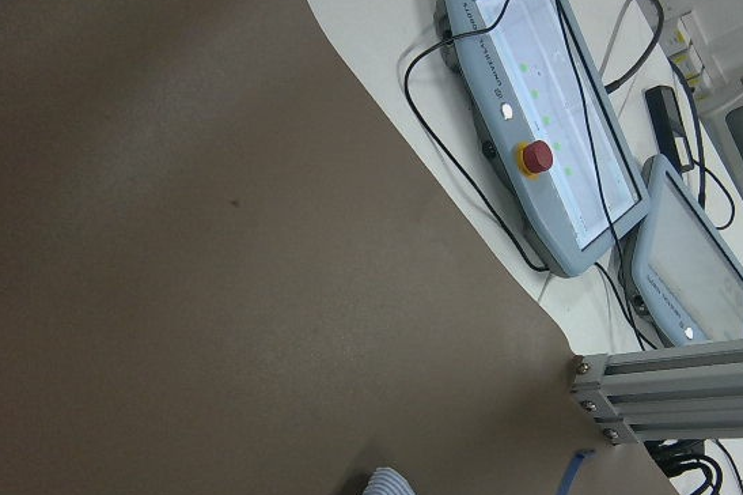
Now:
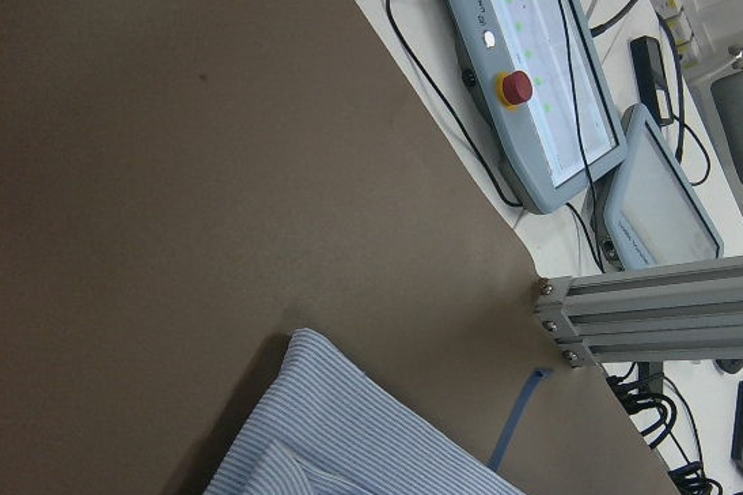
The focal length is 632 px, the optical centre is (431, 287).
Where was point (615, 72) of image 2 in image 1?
[632, 124]
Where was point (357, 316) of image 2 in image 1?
[395, 421]
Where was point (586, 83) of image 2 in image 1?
[604, 141]
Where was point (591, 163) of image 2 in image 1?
[615, 221]
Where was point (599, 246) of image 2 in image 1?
[629, 302]
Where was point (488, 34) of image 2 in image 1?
[505, 106]
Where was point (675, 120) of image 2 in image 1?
[696, 165]
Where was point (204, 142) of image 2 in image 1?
[238, 267]
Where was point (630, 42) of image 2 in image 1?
[645, 92]
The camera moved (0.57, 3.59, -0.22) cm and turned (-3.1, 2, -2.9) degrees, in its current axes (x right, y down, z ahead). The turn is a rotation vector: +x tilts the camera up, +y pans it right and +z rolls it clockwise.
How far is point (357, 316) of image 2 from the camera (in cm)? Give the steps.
Match in image 1: (395, 421)
Lens distortion: small
Without the rotation = (395, 421) rotated by (3.1, -2, 2.9) degrees = (367, 383)
Parallax in y = 383 - 316 = 67 px
Pixels from centre = 383 - 287 = 96 px
Depth = (focal length * move down - pixels from centre * move ahead) / parallax = (632 * 3.59 - 96 * (-0.22)) / 67 = (2268.88 - (-21.12)) / 67 = 2290 / 67 = 34.2 cm
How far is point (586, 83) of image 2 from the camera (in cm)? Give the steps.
Match in image 1: (604, 141)
Lens distortion: small
Without the rotation = (604, 141) rotated by (3.1, -2, 2.9) degrees = (591, 115)
Parallax in y = 115 - 83 = 32 px
Pixels from centre = 115 - 287 = -172 px
Depth = (focal length * move down - pixels from centre * move ahead) / parallax = (632 * 3.59 - (-172) * (-0.22)) / 32 = (2268.88 - 37.84) / 32 = 2231.04 / 32 = 69.7 cm
